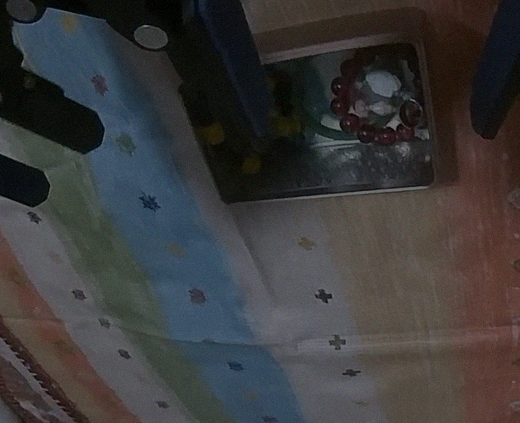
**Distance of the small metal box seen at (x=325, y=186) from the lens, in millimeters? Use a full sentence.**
Looking through the camera, the small metal box seen at (x=325, y=186) is about 280 millimeters away.

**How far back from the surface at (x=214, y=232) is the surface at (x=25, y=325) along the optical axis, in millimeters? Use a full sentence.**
The surface at (x=25, y=325) sits deeper in the scene than the surface at (x=214, y=232), by 270 millimeters.

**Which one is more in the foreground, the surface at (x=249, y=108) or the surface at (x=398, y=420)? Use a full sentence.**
Of the surface at (x=249, y=108) and the surface at (x=398, y=420), the shallower in depth is the surface at (x=249, y=108).

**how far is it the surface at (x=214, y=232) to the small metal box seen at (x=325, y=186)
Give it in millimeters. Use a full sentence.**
The surface at (x=214, y=232) and the small metal box seen at (x=325, y=186) sit about 152 millimeters from each other.

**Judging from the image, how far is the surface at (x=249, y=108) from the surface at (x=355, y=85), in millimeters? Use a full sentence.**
Measured in 3D, the distance from the surface at (x=249, y=108) to the surface at (x=355, y=85) is 193 millimeters.

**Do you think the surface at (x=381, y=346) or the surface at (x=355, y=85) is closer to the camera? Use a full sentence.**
Of the surface at (x=381, y=346) and the surface at (x=355, y=85), nearest the camera position is the surface at (x=355, y=85).

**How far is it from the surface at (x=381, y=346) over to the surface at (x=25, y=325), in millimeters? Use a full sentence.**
The 3D distance between the surface at (x=381, y=346) and the surface at (x=25, y=325) comes to 565 millimeters.

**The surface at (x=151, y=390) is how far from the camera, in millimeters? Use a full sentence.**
The surface at (x=151, y=390) sits 641 millimeters from the camera.

